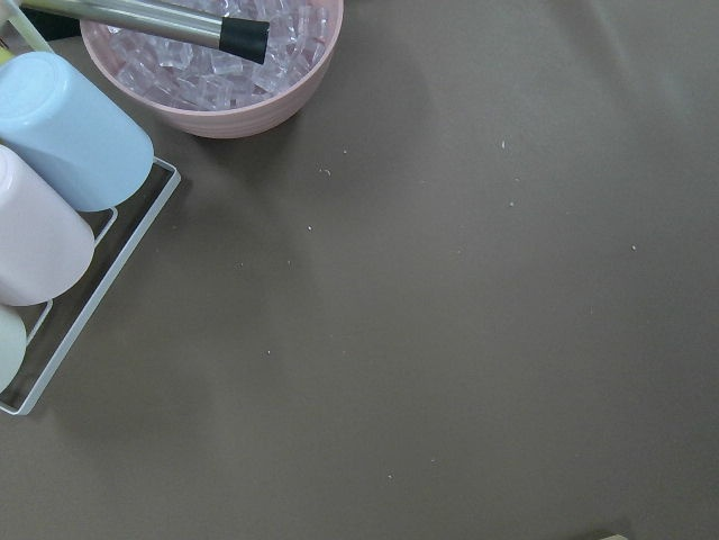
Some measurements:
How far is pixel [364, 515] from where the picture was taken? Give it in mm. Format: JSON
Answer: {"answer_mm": 389}
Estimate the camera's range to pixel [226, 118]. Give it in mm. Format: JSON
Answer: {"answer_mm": 382}
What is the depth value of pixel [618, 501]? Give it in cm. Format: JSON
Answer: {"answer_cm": 40.1}
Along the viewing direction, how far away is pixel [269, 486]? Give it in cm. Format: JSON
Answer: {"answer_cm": 39.1}
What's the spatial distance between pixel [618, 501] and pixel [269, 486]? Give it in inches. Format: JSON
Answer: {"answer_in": 10.5}
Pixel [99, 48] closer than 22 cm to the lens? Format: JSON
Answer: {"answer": false}
